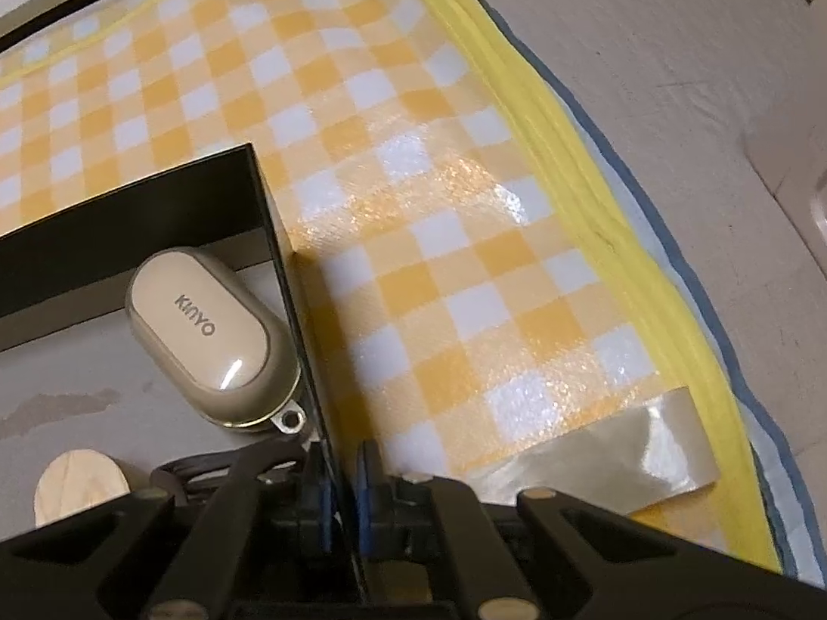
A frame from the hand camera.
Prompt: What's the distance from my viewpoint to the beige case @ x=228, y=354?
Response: Its depth is about 17.2 centimetres.

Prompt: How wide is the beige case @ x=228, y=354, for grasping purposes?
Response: It's about 3.8 centimetres across.

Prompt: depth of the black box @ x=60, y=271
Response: Looks like 19.4 centimetres.

